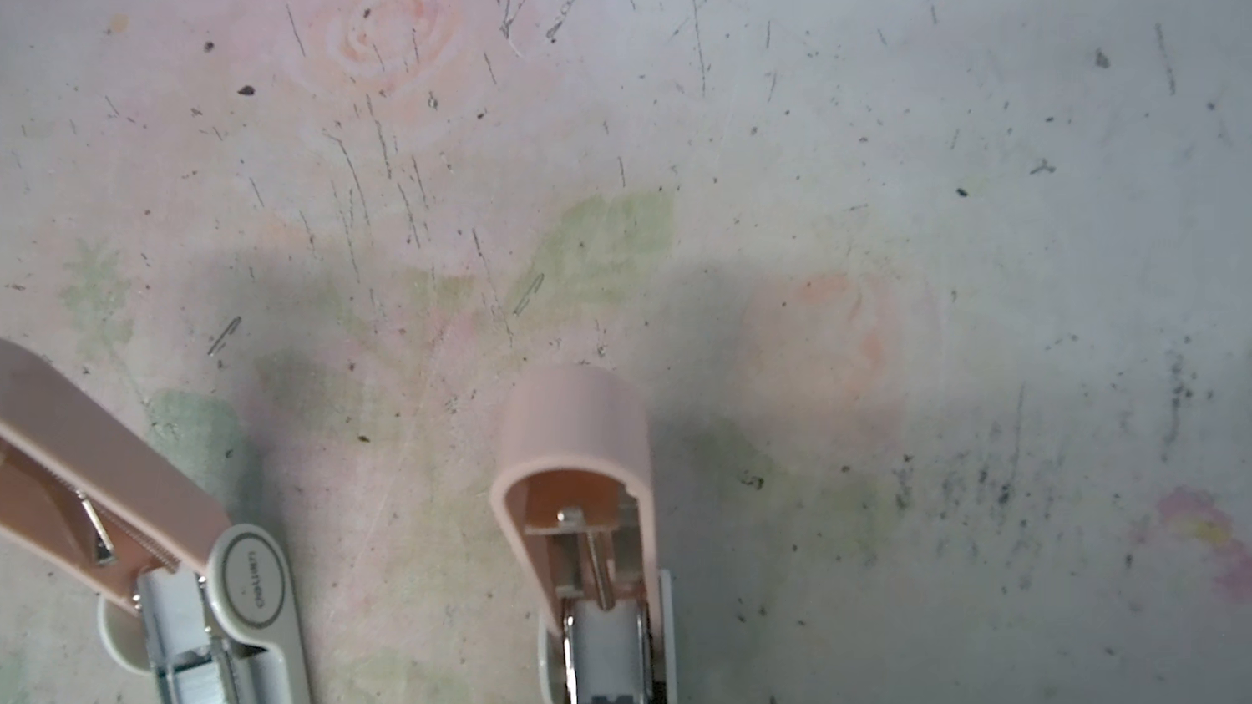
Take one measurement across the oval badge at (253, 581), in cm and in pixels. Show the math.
Actual span ≈ 2.0 cm
Edges: (239, 536), (268, 624)
Span in pixels = √((268 - 239)² + (624 - 536)²) = 93 px
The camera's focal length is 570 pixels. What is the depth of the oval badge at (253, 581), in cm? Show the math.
Depth = focal length · actual span / span in pixels = 570 · 2.0 / 93 = 12.3 cm
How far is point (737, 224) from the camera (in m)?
0.148
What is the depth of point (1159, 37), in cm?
14.5
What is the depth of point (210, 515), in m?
0.127
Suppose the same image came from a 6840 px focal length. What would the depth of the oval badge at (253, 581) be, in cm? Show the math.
Depth = focal length · actual span / span in pixels = 6840 · 2.0 / 93 = 147.1 cm
